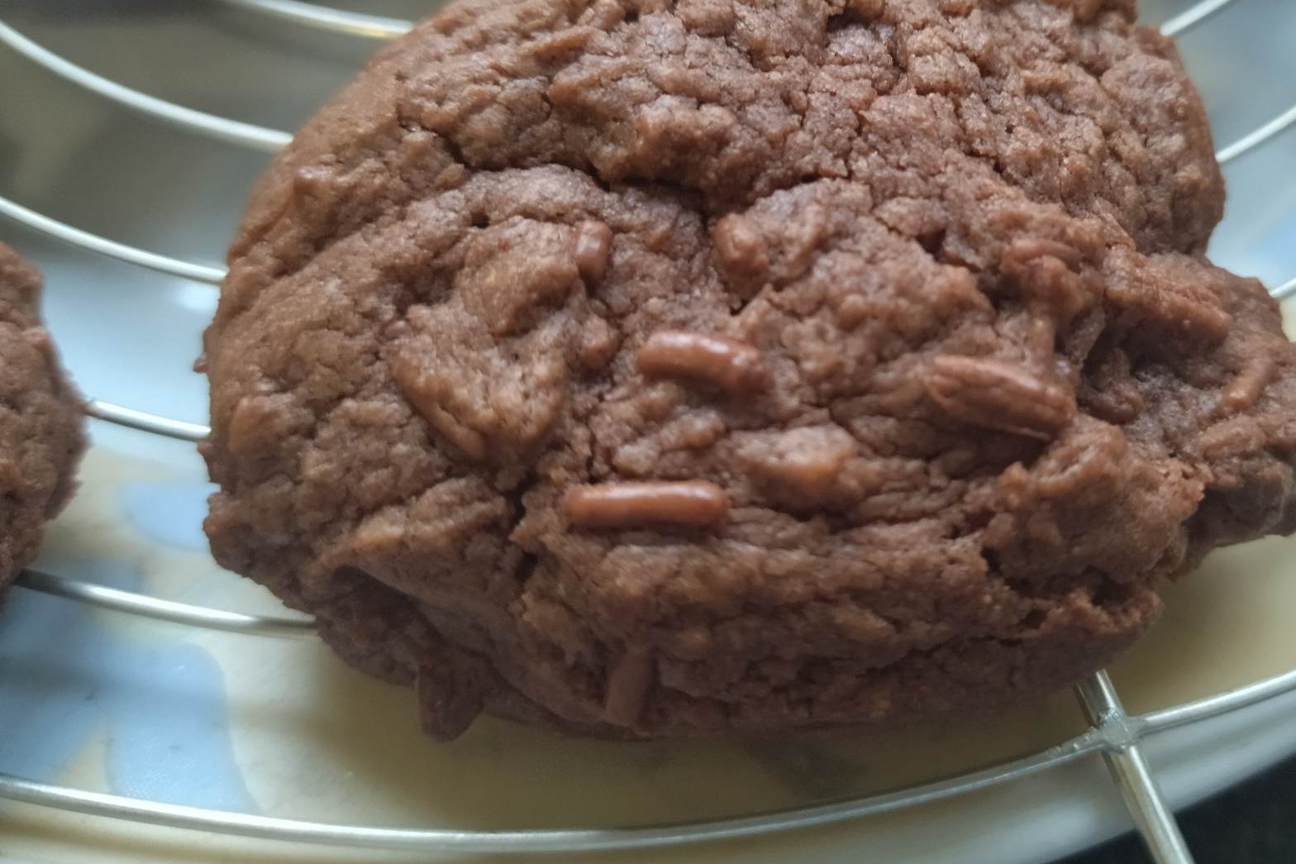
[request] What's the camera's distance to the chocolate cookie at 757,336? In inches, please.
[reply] 4.6 inches
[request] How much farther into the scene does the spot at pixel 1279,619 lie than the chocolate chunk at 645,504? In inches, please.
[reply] 0.9 inches
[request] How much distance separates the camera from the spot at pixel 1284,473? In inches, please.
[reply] 4.8 inches
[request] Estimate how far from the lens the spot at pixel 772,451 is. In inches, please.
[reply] 4.4 inches
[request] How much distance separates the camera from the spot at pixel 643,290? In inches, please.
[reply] 4.7 inches
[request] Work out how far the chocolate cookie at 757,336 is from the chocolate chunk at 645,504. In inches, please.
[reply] 0.5 inches
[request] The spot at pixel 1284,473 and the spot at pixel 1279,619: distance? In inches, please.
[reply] 0.7 inches
